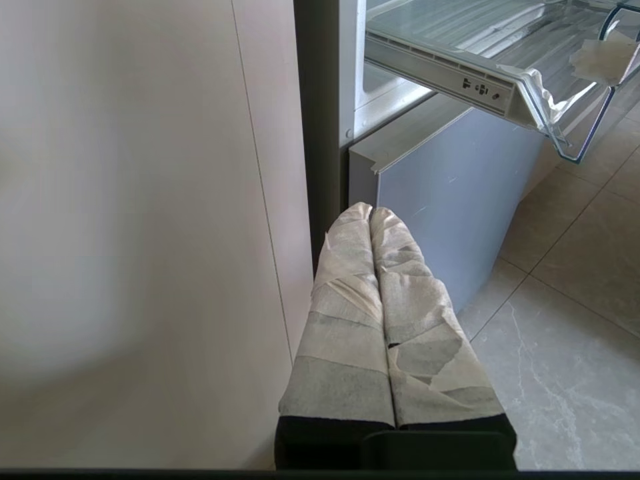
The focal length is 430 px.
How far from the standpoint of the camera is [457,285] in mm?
1045

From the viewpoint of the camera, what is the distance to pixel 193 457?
0.720 m

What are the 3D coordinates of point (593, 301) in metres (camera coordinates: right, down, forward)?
(0.825, 0.186, 1.305)

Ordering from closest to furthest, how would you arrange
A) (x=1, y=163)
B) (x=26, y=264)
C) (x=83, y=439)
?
(x=1, y=163) → (x=26, y=264) → (x=83, y=439)

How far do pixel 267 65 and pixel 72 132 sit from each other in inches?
7.16

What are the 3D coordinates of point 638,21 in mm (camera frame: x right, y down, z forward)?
(251, -172, 341)

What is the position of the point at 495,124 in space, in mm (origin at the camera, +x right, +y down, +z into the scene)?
(274, -182, 682)

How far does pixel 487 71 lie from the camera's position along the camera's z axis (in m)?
0.422

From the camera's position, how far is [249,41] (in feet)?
1.260

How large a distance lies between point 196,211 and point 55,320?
0.158 meters

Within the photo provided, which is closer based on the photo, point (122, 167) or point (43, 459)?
point (122, 167)

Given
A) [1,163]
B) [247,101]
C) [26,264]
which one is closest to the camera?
[1,163]

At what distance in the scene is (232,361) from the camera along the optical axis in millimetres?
647

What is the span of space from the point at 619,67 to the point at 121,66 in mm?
383

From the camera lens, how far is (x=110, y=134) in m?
0.338

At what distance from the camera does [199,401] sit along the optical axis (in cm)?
64.0

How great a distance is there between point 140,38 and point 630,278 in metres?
1.545

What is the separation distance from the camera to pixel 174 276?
0.469m

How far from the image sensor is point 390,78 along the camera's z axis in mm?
549

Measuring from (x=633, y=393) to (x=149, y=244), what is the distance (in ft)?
4.151

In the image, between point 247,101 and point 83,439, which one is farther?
point 83,439

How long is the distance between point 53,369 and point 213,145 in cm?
26.2

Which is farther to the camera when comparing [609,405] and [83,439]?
[609,405]
